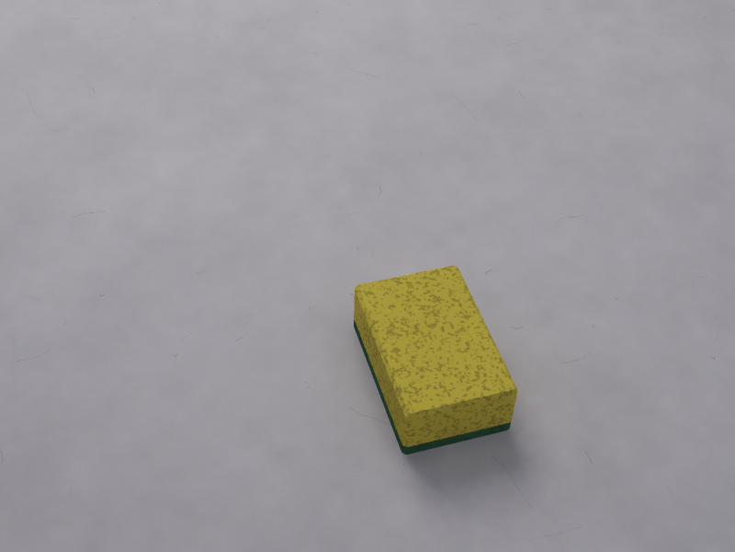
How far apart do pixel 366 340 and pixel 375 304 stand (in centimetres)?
2.2

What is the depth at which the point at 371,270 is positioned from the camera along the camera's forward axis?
2.131ft

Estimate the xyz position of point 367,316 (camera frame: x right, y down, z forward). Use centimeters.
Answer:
(0.0, 2.2, 58.1)

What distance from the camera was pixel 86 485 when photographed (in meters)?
0.543

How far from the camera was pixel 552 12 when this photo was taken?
2.764ft

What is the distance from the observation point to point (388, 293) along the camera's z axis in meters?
0.591

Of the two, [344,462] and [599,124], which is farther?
[599,124]

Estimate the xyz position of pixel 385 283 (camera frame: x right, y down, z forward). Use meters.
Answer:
(0.010, 0.004, 0.596)

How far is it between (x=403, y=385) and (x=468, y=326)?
5.3 centimetres

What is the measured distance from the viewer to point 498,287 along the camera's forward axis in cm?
64.3

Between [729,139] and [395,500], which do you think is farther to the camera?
[729,139]

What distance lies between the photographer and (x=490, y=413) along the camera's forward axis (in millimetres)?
555

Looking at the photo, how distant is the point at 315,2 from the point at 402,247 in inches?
10.71

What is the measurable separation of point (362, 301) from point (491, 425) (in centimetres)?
9.6

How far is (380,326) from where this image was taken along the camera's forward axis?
1.886ft

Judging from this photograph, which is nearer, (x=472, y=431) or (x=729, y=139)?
(x=472, y=431)

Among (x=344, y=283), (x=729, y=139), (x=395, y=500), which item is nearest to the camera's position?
(x=395, y=500)

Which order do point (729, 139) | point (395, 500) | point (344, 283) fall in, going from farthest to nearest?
point (729, 139), point (344, 283), point (395, 500)

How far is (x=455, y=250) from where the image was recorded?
0.663 metres

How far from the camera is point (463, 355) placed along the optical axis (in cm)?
56.3

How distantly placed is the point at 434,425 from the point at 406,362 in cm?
3.5

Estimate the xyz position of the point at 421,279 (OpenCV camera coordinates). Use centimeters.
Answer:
(3.0, 0.2, 59.9)
